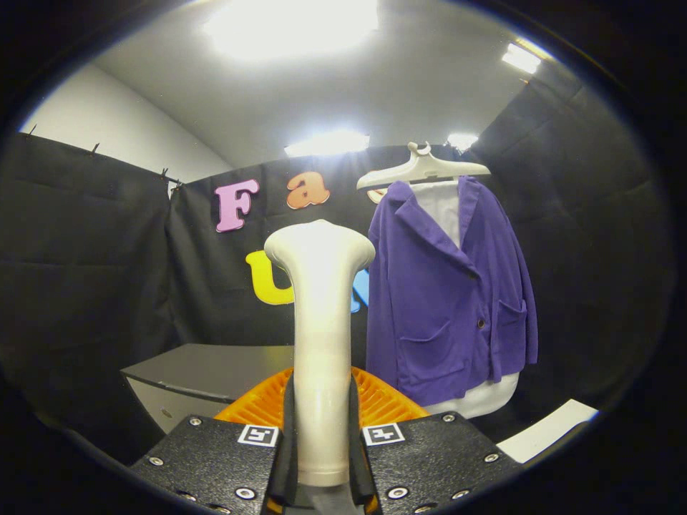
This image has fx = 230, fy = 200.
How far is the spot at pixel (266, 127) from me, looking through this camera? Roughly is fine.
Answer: about 225 centimeters
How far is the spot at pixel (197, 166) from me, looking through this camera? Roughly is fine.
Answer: about 197 centimeters
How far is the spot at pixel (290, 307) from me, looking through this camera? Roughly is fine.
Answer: about 104 centimeters
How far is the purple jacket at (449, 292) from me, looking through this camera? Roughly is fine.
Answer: about 47 centimeters
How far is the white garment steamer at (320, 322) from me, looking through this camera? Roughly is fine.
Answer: about 12 centimeters
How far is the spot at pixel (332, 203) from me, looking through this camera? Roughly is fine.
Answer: about 117 centimeters
